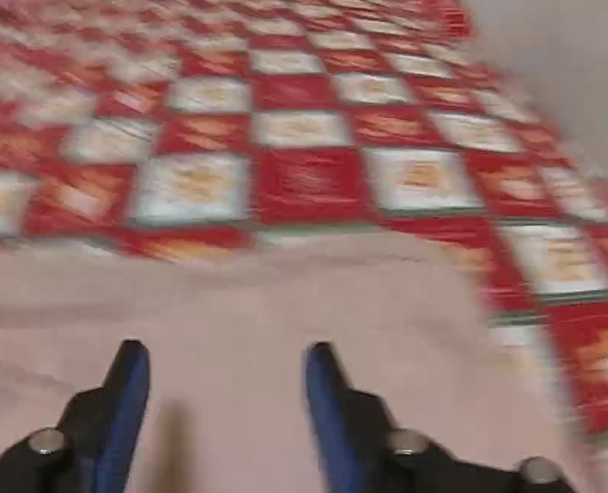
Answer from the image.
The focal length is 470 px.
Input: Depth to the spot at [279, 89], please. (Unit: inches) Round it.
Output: 20 in
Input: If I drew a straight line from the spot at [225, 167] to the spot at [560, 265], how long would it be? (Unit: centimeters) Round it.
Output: 28 cm
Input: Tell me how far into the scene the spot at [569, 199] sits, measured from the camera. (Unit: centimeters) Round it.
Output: 40 cm
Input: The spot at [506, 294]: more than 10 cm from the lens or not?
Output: Yes
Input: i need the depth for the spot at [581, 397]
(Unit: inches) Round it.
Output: 9 in
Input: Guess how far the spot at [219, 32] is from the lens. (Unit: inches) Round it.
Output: 26 in
